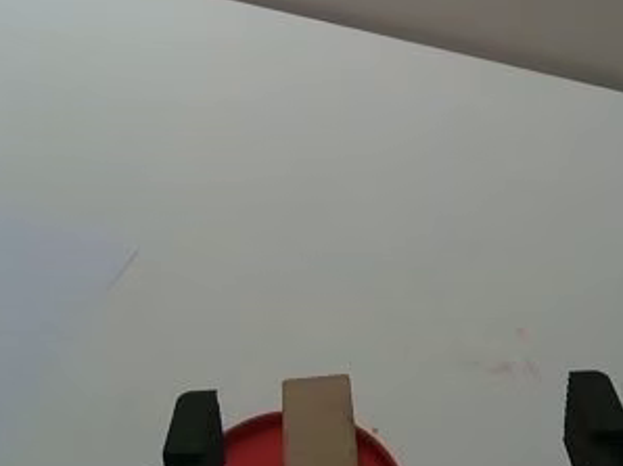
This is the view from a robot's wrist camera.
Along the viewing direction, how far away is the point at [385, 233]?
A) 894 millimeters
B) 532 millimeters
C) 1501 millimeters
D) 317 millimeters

D)

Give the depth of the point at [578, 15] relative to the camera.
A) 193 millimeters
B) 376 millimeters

B)

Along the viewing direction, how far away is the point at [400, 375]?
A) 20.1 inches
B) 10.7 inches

B)

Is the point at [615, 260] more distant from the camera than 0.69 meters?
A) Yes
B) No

B)

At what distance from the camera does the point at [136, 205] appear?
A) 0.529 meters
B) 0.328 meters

B)

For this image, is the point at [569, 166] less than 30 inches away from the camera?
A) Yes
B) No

A)

